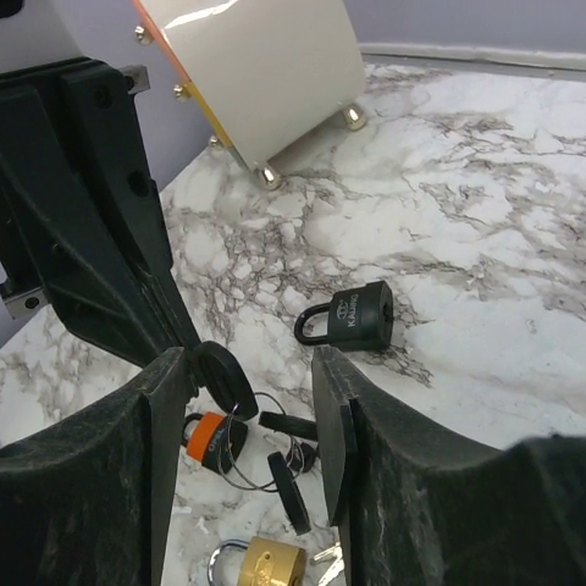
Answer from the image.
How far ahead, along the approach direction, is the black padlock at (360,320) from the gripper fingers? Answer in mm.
147

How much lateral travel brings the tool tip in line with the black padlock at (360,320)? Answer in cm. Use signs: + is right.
8.0

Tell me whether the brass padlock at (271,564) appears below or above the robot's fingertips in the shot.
below

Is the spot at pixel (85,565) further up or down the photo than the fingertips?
down

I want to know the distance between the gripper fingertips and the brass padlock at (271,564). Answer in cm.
23.4

